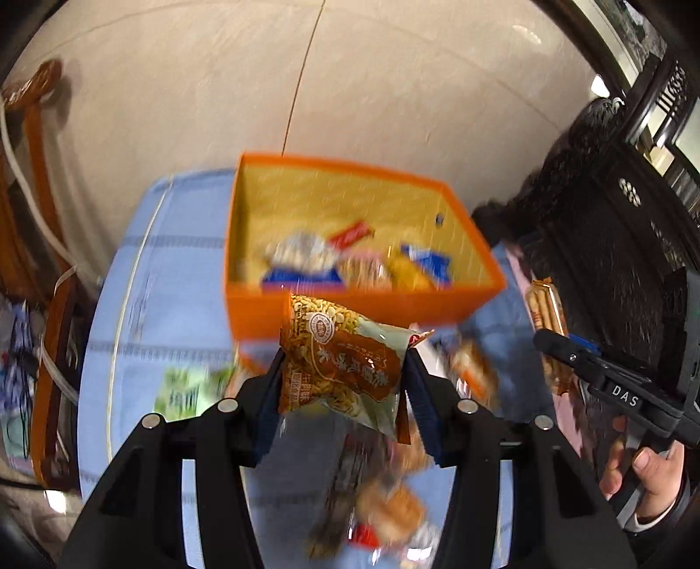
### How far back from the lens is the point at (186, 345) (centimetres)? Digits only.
26.2

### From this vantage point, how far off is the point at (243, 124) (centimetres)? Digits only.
33.8

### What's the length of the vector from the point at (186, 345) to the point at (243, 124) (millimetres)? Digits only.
328

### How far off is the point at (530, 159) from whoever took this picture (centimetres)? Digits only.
43.5

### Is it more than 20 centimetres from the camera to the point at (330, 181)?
Yes.

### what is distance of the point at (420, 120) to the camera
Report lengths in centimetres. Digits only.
37.1

